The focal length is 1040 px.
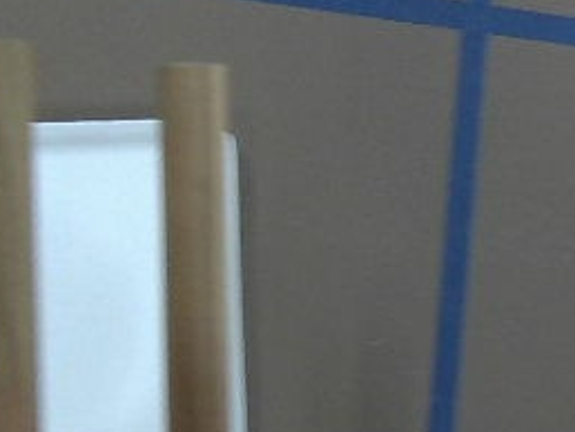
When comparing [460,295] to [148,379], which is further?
[460,295]

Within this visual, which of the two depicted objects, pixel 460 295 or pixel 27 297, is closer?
pixel 27 297

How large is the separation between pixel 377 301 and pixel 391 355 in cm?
1.9

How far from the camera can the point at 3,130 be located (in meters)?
0.187

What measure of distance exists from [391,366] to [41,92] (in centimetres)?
14.2

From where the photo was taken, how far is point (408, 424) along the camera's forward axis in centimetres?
34.5

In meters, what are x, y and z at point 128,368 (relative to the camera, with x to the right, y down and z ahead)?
(-0.049, 0.047, 0.321)

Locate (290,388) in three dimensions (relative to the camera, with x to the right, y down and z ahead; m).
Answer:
(0.001, 0.056, 0.335)

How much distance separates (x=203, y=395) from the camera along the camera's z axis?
22.2cm

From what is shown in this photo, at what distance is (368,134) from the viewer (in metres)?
0.344

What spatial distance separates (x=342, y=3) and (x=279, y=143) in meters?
0.051

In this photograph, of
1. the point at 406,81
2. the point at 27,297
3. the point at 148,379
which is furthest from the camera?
the point at 406,81

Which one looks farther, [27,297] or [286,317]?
[286,317]

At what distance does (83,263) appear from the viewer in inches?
12.56

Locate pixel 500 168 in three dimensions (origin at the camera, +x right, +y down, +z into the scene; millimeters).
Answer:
(74, -17, 355)

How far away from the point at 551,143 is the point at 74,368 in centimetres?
17.8

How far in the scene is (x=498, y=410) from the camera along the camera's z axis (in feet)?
1.158

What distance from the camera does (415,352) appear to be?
1.136ft

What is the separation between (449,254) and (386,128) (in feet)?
0.158

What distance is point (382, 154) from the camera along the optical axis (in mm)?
345

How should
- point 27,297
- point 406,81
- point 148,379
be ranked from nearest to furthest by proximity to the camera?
point 27,297, point 148,379, point 406,81

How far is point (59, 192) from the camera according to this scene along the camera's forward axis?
31.8 cm

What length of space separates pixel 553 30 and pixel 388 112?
0.069 meters
